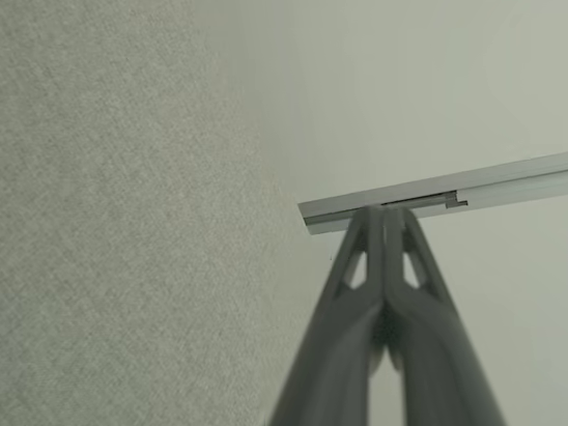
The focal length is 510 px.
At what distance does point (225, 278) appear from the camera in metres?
0.30

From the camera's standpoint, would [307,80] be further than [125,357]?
Yes

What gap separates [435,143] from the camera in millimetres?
682

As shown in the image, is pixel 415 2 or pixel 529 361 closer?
pixel 415 2

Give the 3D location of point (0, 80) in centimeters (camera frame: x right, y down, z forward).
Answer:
(-10.0, -4.8, 20.4)

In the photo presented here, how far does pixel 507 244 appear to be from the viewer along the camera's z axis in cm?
72.6

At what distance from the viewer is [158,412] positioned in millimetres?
240

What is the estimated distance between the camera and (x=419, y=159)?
2.296ft

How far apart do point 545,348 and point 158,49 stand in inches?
30.51

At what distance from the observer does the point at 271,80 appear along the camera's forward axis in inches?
27.70

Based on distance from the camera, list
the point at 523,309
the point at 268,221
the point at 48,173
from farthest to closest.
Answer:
the point at 523,309 > the point at 268,221 > the point at 48,173

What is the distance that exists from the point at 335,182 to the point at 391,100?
0.15 metres

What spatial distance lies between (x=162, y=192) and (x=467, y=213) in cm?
56.0

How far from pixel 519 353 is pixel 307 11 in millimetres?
642

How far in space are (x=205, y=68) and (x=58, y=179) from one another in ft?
0.48

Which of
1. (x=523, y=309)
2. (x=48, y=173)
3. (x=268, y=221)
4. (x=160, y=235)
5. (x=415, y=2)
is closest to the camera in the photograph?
(x=48, y=173)

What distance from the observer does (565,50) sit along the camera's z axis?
572mm

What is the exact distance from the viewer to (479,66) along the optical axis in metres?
0.61

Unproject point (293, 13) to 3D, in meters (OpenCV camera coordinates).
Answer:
(0.012, -0.259, 0.660)

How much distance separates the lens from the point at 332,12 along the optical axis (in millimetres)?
643

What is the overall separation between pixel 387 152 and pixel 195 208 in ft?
1.53

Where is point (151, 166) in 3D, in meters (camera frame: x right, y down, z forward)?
(-0.063, -0.023, 0.266)

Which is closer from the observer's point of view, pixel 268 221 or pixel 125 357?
pixel 125 357
